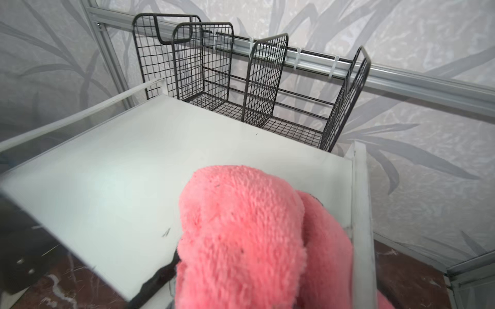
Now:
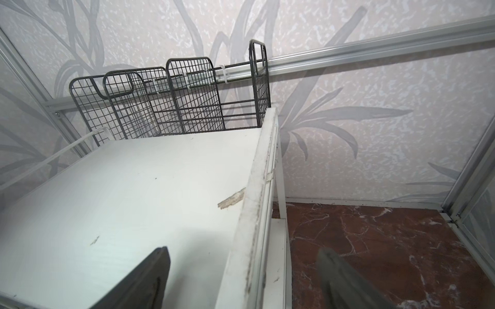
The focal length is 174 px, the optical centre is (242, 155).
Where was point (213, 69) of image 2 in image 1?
[286, 48]
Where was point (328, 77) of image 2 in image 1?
[409, 107]
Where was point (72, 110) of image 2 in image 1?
[115, 27]
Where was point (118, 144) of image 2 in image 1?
[173, 104]
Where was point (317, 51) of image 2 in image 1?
[414, 76]
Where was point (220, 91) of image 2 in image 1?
[283, 73]
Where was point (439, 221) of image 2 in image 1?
[439, 284]
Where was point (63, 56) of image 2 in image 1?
out of view
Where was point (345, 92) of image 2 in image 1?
[418, 130]
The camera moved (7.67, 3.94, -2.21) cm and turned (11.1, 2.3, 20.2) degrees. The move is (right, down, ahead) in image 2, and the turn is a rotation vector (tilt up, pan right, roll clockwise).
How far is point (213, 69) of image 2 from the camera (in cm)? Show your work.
Same point in image 1: (286, 48)
Lens distortion: small, but non-square pixels can throw off triangulation
Depth by eye ≈ 39.3 cm
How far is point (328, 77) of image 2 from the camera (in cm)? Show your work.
Same point in image 1: (409, 107)
Lens distortion: small, but non-square pixels can throw off triangulation
Depth by eye ≈ 38.6 cm
